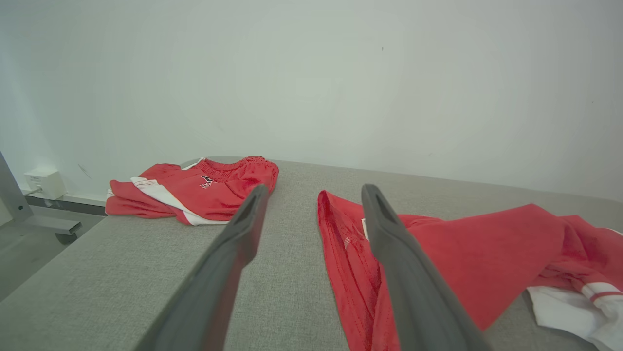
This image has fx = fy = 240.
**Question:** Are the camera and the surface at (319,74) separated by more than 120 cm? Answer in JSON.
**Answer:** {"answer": false}

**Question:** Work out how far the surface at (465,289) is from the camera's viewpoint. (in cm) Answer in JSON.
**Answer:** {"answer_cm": 20.6}

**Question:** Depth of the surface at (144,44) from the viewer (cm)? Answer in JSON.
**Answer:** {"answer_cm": 56.0}

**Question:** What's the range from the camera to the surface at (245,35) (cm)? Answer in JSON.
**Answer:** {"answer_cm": 54.3}

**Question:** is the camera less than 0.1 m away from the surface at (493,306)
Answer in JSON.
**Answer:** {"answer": false}

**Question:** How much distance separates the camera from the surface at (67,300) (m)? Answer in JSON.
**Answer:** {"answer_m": 0.205}

